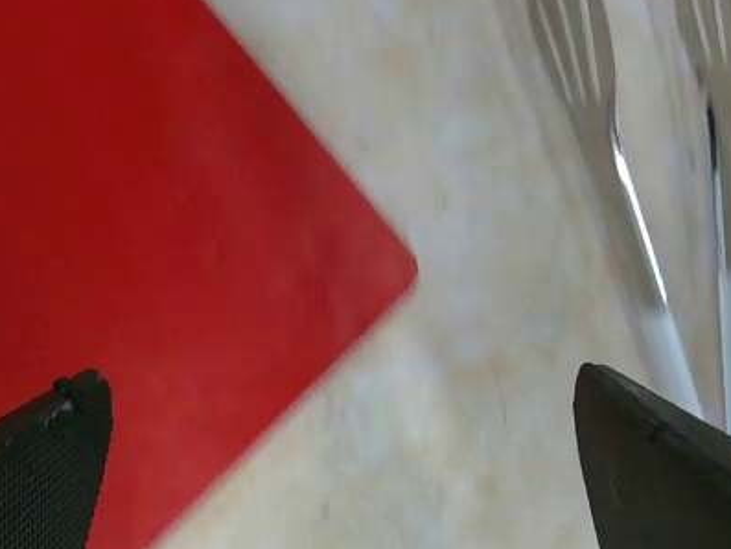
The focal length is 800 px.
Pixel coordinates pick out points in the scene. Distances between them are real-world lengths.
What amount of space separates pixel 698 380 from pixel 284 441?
0.646 feet

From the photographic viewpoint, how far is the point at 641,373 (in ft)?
1.17

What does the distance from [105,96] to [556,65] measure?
0.590ft

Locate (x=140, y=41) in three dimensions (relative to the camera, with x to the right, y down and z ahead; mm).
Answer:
(-77, -80, 271)

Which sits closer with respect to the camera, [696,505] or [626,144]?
[696,505]

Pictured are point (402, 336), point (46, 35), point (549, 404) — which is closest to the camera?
point (46, 35)

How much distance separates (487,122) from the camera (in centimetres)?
32.1

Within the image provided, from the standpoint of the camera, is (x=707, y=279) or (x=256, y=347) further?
(x=707, y=279)

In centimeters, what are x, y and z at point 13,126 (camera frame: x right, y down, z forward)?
(-11.6, -4.9, 25.8)

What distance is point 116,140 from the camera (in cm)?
27.0

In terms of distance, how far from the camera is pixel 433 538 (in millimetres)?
326

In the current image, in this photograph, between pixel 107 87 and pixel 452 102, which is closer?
pixel 107 87

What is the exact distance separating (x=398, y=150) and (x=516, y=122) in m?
0.05

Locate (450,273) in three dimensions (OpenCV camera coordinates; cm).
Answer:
(3.4, 0.0, 32.0)

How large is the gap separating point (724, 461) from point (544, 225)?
242 mm

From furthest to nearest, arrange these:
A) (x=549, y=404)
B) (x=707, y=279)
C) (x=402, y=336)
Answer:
(x=707, y=279) → (x=549, y=404) → (x=402, y=336)

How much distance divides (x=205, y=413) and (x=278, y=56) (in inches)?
5.19

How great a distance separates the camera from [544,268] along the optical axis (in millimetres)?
336

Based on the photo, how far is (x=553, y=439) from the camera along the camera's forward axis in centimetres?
34.4

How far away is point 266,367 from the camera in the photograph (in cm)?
29.1

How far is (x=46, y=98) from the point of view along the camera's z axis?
0.858ft

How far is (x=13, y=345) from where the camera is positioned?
0.26 m

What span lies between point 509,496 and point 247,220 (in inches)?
6.38
